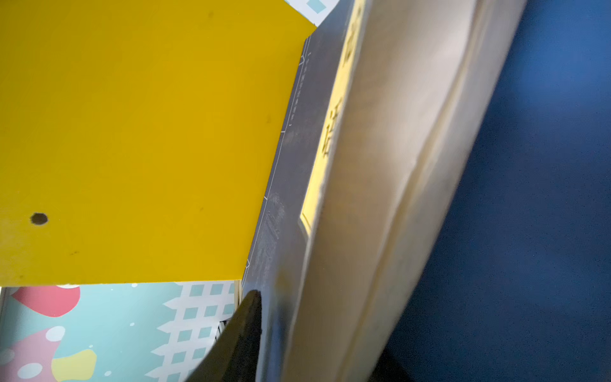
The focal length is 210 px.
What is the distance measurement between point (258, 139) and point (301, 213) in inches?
3.15

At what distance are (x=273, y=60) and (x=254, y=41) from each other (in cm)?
1.7

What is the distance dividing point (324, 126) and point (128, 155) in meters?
0.11

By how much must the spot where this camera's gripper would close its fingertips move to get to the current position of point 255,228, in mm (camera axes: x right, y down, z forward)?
(-36, -15, 81)

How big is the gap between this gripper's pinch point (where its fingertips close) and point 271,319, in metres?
0.02

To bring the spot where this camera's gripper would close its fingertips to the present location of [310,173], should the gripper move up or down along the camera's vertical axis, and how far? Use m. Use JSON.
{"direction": "up", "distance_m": 0.055}

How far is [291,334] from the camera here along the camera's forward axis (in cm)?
8.3

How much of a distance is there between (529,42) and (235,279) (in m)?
0.20

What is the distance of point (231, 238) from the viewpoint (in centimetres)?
16.7

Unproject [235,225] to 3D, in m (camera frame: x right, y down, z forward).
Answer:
(-0.050, 0.031, 0.167)

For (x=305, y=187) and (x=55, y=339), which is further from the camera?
(x=55, y=339)

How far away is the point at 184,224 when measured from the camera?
147 mm

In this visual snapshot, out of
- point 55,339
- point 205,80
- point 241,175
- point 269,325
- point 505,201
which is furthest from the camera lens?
point 55,339

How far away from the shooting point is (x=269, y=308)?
110mm

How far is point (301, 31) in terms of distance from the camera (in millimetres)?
161

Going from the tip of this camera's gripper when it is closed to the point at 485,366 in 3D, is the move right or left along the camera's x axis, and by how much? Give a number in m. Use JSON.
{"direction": "right", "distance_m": 0.053}

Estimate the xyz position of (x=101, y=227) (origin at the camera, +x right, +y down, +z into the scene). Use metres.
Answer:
(-0.116, 0.024, 0.125)

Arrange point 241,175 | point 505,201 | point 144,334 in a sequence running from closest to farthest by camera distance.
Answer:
1. point 505,201
2. point 241,175
3. point 144,334

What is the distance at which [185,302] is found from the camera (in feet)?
1.77

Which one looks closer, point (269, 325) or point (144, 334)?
point (269, 325)

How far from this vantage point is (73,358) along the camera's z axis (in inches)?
17.51

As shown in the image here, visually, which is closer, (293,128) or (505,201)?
(505,201)

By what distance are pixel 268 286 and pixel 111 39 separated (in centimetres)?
14.7

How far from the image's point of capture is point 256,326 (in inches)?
3.37

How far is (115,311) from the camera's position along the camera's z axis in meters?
0.46

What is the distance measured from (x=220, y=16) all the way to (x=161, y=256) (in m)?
0.15

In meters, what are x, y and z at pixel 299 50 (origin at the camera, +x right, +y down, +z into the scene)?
(-0.001, -0.094, 0.163)
